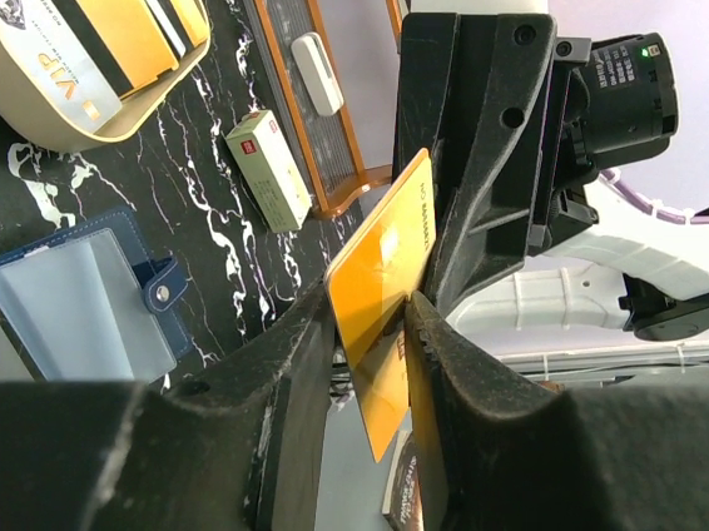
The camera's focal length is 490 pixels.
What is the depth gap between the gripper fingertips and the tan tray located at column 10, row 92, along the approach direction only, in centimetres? Approximately 12.9 cm.
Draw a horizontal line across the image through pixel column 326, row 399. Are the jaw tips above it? Yes.
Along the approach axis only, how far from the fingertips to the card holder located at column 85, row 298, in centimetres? Approximately 5.7 cm.
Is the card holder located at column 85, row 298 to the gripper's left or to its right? Left.
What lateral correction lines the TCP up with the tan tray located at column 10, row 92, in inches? Left 7.2 in.
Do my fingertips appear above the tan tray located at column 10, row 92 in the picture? No.
